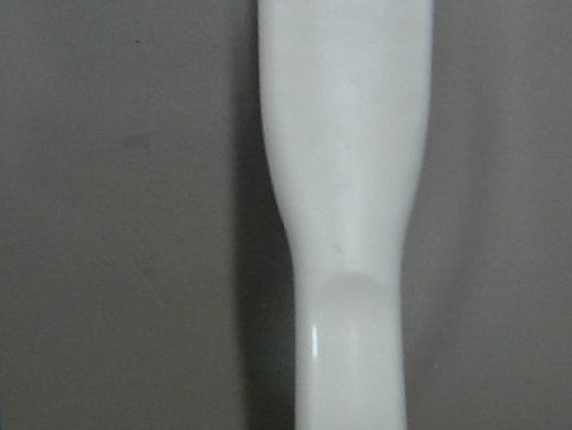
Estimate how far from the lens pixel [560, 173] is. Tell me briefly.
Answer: The distance between the lens and pixel [560, 173] is 28.9cm.
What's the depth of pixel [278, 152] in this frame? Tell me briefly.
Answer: The camera depth at pixel [278, 152] is 15.8cm.
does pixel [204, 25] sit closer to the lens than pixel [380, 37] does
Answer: no
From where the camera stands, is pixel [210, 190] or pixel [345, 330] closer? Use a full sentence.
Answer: In the comparison between pixel [210, 190] and pixel [345, 330], the closer to the camera is pixel [345, 330].
